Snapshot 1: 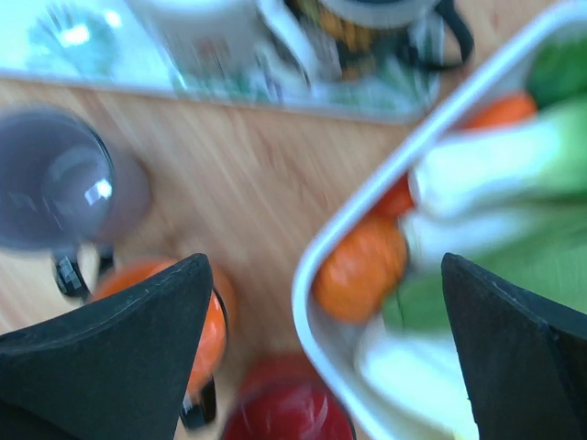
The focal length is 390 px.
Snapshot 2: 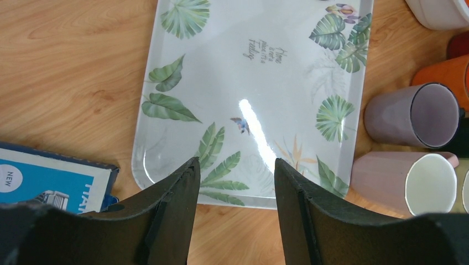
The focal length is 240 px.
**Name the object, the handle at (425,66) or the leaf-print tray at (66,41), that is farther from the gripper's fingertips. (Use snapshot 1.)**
The leaf-print tray.

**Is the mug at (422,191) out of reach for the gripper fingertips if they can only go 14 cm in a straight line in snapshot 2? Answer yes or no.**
Yes.

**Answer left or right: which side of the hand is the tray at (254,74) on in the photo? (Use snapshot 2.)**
Right.

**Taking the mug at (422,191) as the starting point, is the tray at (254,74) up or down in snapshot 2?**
Up.

